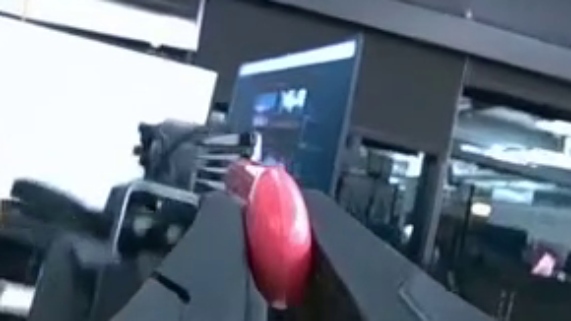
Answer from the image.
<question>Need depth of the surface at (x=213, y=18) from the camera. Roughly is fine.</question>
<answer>around 3.6 metres</answer>
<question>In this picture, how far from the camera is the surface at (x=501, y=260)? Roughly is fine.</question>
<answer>around 2.4 metres</answer>
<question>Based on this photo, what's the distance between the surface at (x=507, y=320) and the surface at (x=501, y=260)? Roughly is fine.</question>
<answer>around 0.2 metres</answer>
